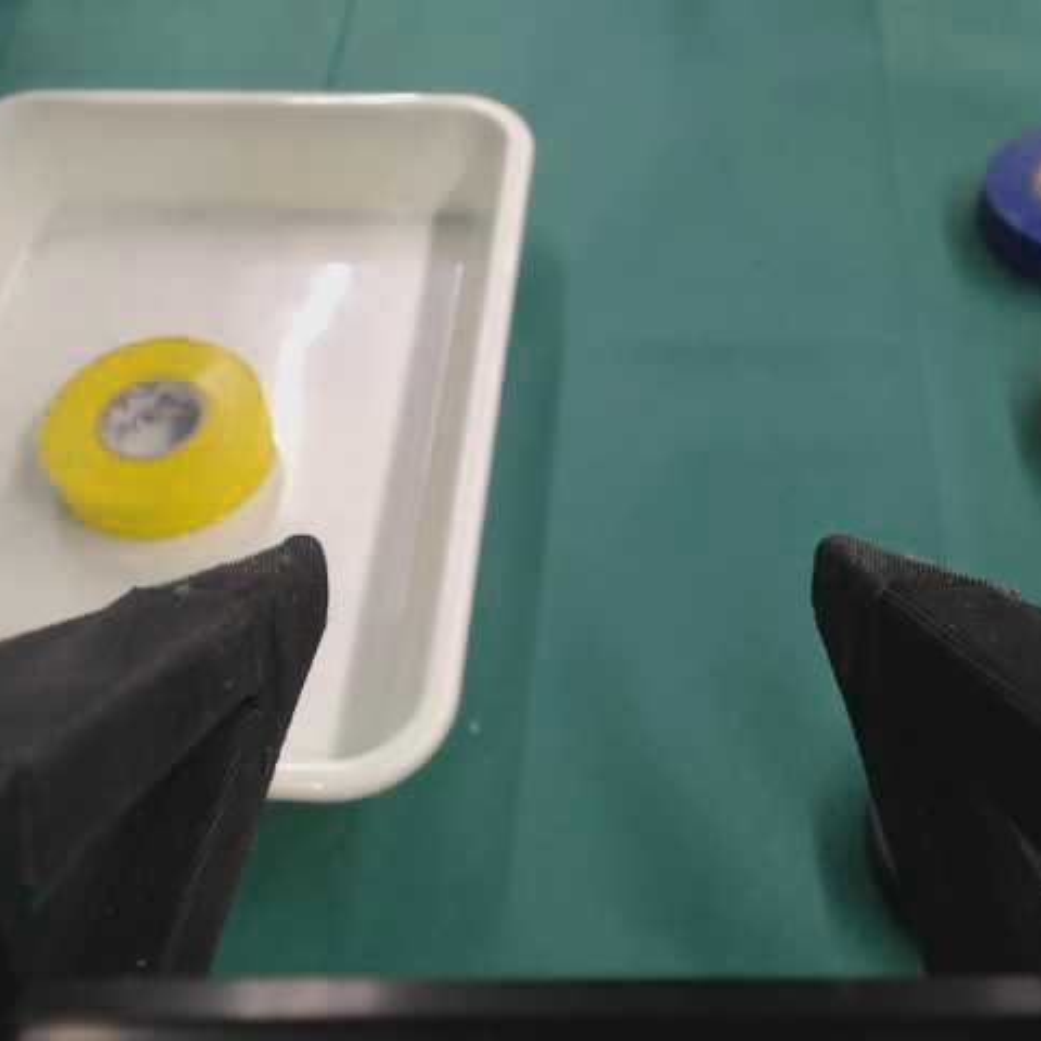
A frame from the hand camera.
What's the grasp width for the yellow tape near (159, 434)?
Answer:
7.5 centimeters
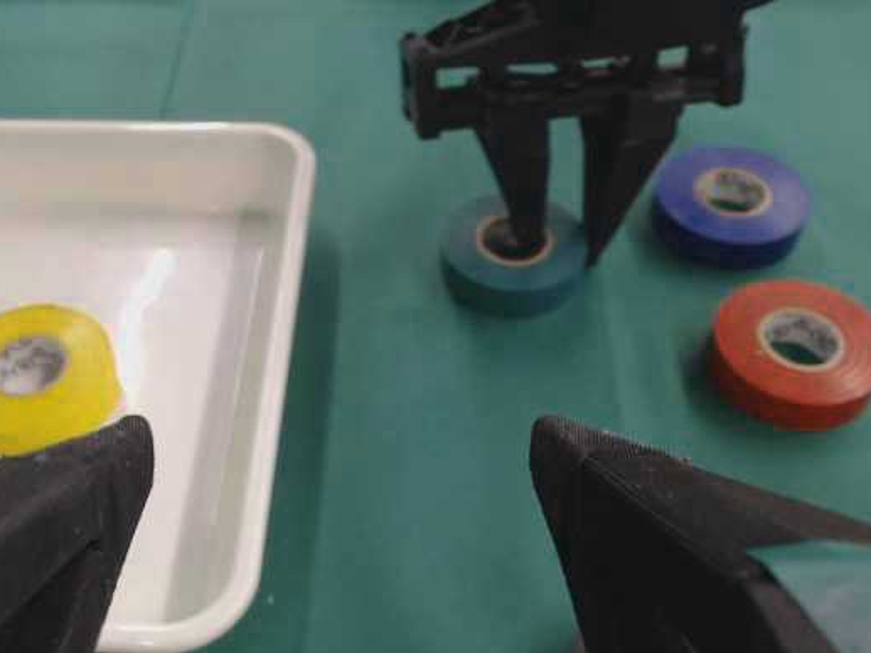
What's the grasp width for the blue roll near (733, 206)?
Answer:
7.3 centimeters
